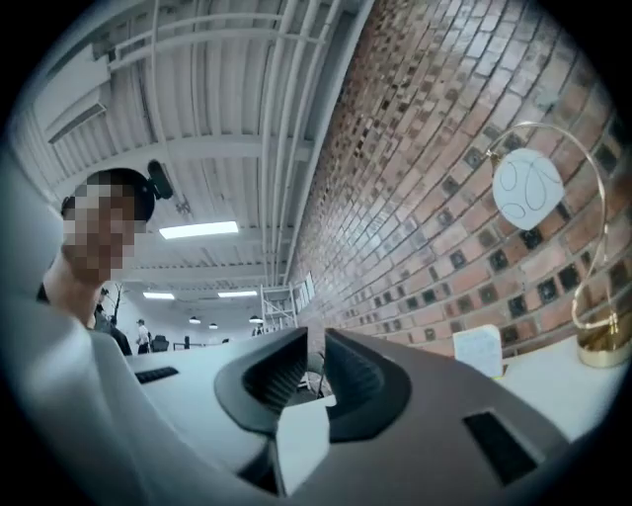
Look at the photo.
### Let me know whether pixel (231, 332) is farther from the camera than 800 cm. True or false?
false

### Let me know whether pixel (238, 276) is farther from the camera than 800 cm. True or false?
false

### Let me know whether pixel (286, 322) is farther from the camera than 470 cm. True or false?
false

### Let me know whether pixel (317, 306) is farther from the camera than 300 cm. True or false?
false

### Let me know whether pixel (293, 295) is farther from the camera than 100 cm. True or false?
true

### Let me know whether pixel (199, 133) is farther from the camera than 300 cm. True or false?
false

